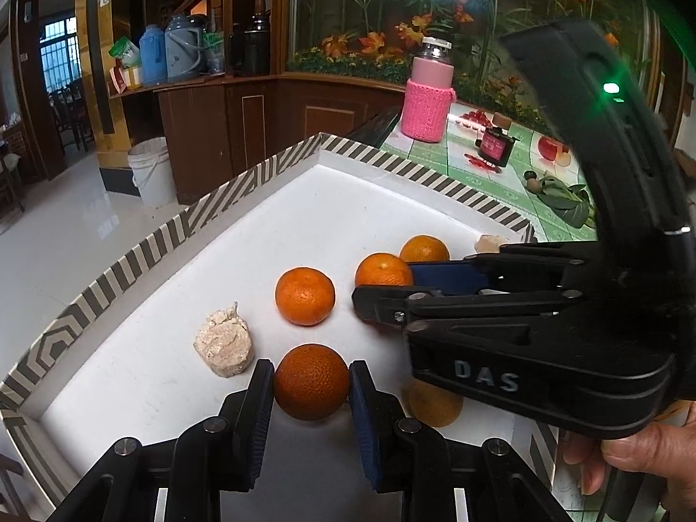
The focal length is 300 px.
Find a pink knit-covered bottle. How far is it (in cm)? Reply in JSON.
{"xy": [430, 95], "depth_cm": 36.3}
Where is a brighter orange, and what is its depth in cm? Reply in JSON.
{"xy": [379, 269], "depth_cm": 15.5}
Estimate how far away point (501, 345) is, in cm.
6.4
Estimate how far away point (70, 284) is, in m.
1.174
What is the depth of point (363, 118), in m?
1.133
